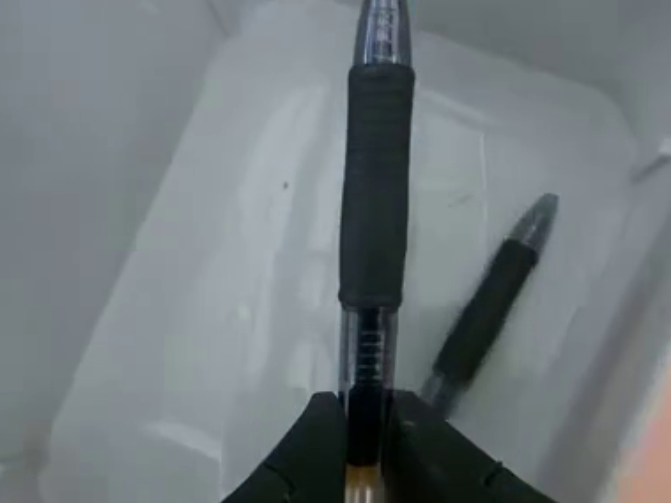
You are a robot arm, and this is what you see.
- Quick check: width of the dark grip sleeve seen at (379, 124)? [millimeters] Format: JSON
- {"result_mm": 10}
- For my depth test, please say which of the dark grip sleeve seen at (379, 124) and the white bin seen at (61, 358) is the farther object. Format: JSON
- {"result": "white bin"}
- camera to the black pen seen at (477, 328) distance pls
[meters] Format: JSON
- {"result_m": 0.151}
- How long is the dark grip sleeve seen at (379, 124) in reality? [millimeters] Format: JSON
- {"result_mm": 38}
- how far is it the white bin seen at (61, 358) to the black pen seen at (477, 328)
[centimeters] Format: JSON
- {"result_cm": 11.8}
